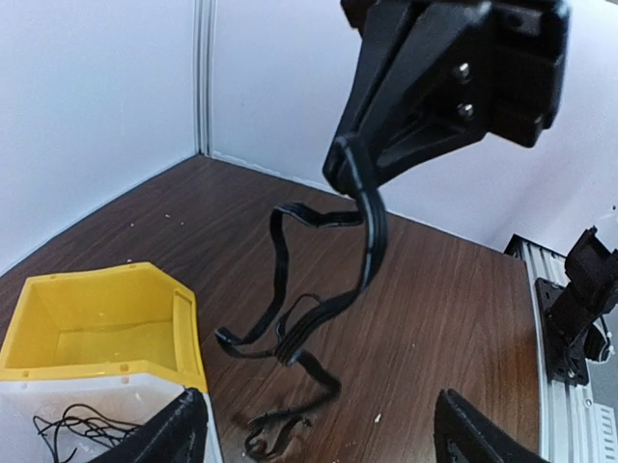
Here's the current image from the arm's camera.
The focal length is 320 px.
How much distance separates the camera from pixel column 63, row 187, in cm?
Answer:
41.6 cm
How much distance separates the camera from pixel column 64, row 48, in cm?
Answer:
32.4 cm
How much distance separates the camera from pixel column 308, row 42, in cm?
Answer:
51.3 cm
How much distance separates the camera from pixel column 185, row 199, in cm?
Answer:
52.3 cm
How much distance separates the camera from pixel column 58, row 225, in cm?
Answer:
42.2 cm
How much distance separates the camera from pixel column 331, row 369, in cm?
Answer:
30.6 cm
